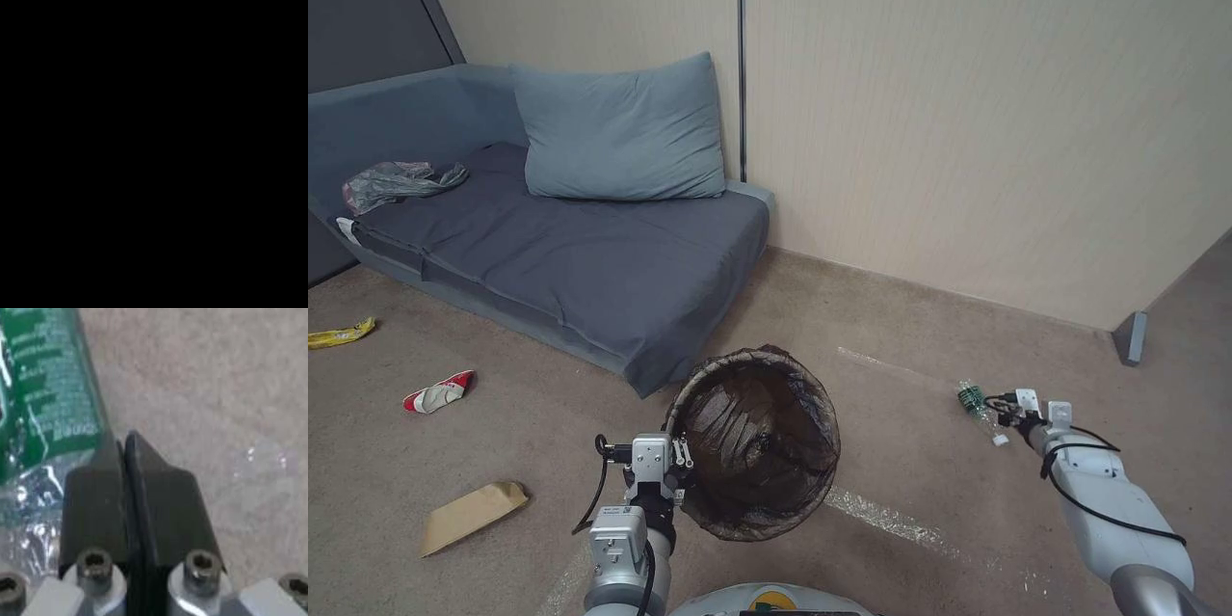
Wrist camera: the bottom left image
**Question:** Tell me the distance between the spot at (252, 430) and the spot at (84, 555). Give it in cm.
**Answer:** 17.0

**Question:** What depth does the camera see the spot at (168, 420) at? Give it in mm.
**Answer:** 237

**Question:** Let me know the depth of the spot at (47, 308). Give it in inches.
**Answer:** 6.9

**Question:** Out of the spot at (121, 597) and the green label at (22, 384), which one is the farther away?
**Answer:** green label at (22, 384)

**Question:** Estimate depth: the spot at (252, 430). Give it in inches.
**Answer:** 9.8

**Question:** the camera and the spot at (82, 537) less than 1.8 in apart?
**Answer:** no

